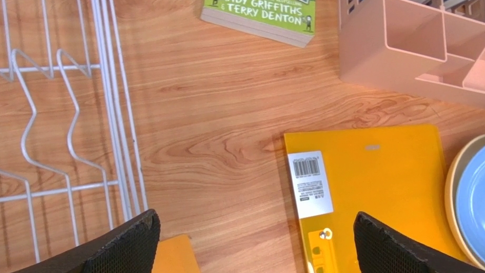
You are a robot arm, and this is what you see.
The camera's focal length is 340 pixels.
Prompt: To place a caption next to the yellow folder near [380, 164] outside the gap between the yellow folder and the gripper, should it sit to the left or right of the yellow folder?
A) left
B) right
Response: B

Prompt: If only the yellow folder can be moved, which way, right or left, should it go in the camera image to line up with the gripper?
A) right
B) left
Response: B

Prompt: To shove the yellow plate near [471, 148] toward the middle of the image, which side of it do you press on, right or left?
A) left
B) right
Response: B

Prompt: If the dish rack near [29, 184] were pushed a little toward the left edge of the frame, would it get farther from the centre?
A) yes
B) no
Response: A

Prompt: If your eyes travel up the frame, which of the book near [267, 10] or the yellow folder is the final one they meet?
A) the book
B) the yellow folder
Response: A

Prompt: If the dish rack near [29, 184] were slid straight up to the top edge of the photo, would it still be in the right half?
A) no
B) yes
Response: A

